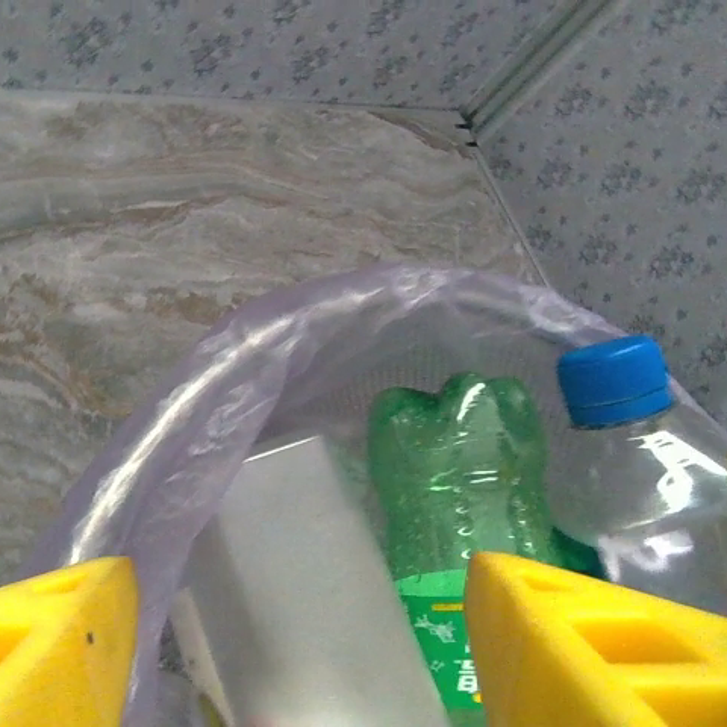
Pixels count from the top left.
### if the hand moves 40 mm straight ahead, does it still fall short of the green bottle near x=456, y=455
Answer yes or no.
yes

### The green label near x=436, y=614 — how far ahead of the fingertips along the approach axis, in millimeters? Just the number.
67

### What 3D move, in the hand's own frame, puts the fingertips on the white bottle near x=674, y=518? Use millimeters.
114 to the right, 47 down, 73 forward

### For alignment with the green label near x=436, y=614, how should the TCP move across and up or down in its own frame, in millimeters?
44 to the right, 81 down

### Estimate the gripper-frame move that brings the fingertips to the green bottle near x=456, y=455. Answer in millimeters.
54 to the right, 44 down, 102 forward

